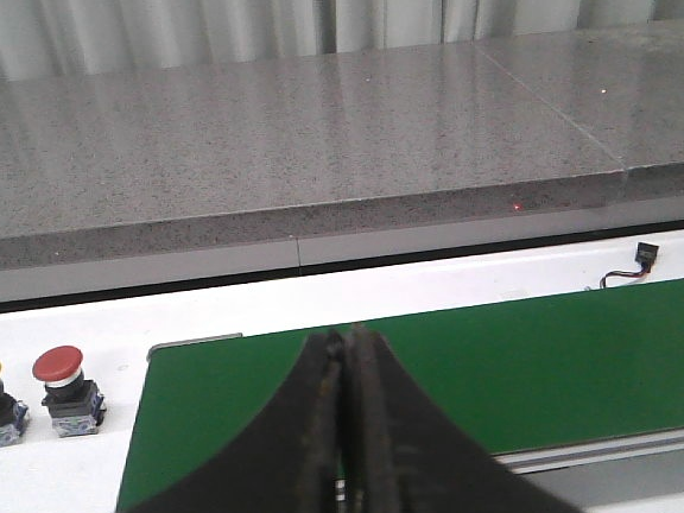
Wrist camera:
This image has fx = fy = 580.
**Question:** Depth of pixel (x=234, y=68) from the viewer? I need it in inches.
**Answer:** ~44.5 in

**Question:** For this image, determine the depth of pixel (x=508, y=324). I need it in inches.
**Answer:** ~19.1 in

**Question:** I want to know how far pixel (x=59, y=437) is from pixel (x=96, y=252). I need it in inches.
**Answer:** ~8.1 in

